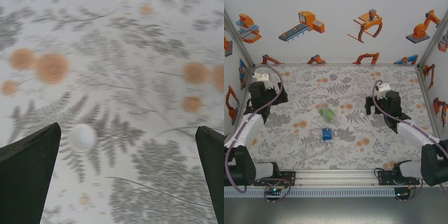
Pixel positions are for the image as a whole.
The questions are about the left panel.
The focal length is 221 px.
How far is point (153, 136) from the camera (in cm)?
25.1
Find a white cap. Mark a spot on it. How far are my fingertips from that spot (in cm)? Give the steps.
Where the fingertips would meet: pixel (127, 129), depth ≈ 14.9 cm
White cap: pixel (83, 138), depth ≈ 25.3 cm
Forward = object depth − fingertip depth = 25.3 − 14.9 = 10.4 cm
Right of the fingertips ≈ -5.2 cm
Down from the fingertips ≈ 2.3 cm
Distance = √(forward² + right² + down²) = √(10.4² + (-5.2)² + 2.3²) = 11.9 cm
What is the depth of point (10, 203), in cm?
8.8
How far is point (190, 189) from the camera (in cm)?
23.8
